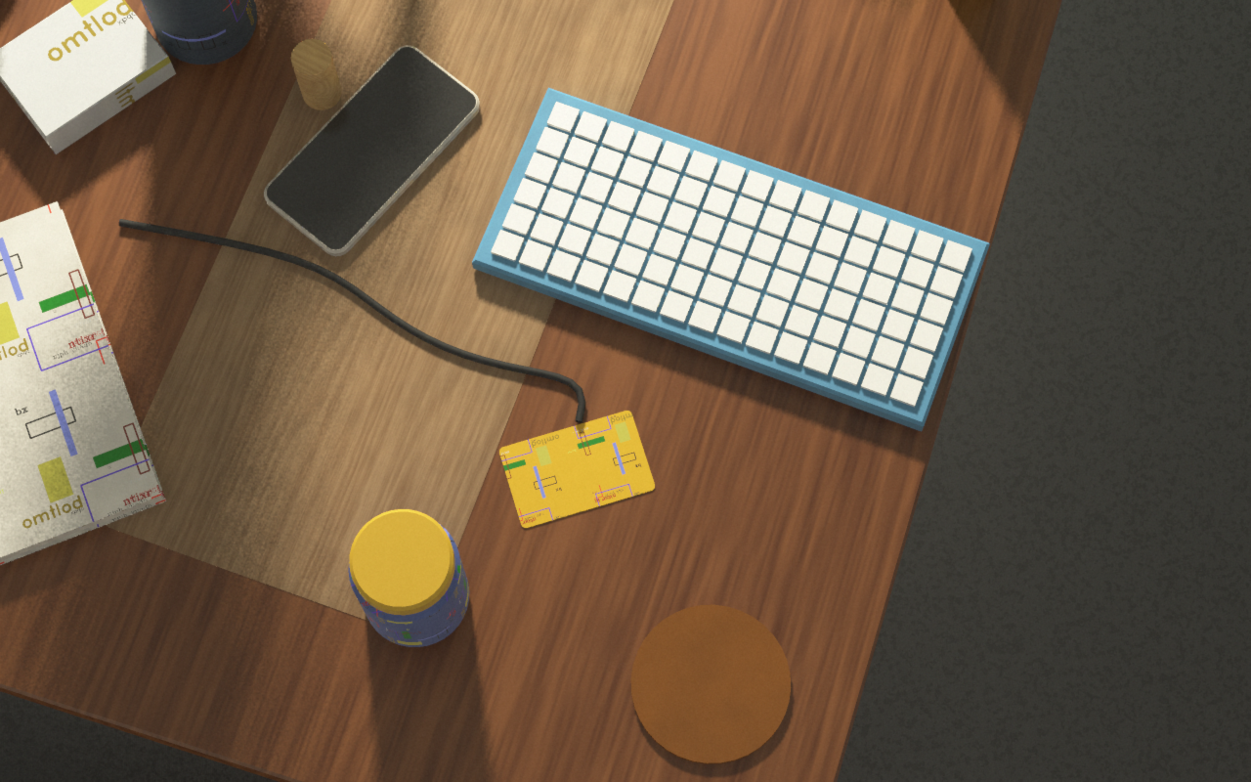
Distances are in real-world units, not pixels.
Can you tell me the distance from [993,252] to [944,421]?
19.2cm

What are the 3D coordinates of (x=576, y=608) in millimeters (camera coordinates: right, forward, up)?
(-30, 1372, -132)

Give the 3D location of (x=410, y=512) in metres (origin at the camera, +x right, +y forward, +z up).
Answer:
(-0.122, 1.289, -0.069)

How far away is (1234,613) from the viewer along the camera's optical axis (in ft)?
7.309

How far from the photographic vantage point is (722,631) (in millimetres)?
1363

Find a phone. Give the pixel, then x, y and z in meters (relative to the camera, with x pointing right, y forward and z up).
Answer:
[371, 151], at (-0.163, 1.456, 0.154)

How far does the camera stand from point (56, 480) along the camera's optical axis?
1.383 meters

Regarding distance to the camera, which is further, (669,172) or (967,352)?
(967,352)

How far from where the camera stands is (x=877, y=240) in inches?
56.19

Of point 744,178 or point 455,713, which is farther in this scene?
point 744,178

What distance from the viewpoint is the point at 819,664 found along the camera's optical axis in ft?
4.465

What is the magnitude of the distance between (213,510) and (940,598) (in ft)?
3.355

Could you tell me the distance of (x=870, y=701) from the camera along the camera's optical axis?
2203 mm

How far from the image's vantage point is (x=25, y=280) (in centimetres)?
142.4

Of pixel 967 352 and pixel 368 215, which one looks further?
pixel 967 352

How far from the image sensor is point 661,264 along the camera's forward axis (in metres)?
1.422

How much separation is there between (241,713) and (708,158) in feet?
1.482

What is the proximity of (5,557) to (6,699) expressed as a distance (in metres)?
0.883
